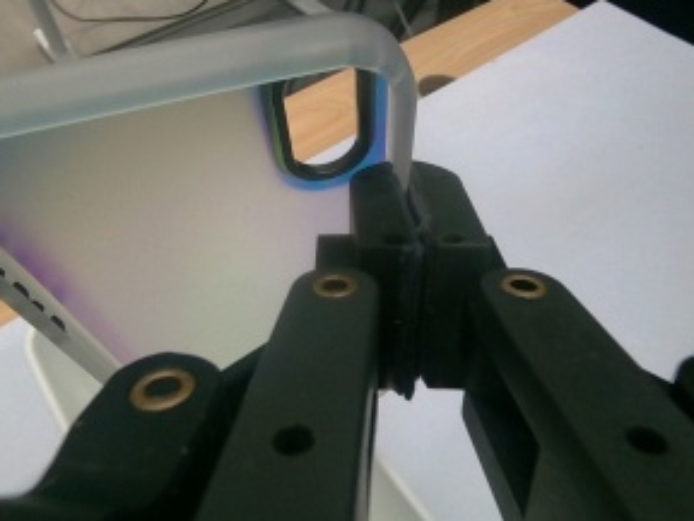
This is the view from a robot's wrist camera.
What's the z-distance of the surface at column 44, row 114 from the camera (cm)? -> 9.0
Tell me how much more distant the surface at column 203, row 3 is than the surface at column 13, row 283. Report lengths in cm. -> 170.9
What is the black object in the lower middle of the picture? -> A robot gripper
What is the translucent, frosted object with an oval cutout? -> A phone case
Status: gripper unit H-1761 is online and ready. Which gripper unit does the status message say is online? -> H-1761
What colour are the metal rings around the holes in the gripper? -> The rings are a brassy gold colour.
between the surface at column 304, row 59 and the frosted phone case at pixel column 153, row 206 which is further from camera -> frosted phone case at pixel column 153, row 206
